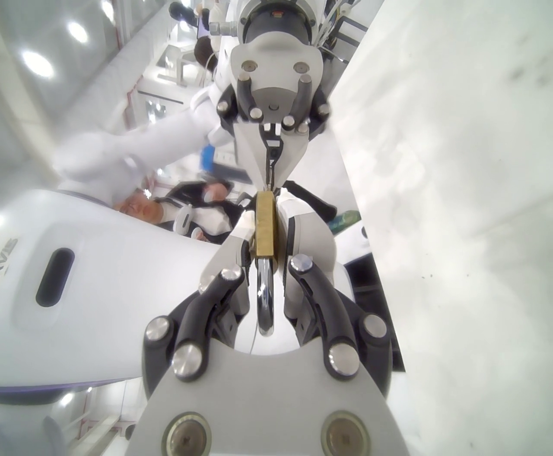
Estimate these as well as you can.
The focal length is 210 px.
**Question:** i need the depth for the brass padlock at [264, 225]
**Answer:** Approx. 4.1 inches

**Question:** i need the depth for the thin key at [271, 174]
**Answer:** Approx. 5.6 inches

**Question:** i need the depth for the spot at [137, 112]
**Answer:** Approx. 175.8 inches

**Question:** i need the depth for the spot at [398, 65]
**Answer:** Approx. 11.7 inches

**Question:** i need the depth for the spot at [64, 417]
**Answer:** Approx. 130.0 inches

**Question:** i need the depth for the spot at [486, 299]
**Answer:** Approx. 6.7 inches

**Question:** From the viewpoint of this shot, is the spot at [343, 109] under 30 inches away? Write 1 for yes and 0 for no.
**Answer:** 1

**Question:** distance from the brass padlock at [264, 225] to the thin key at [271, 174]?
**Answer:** Approx. 2.0 inches

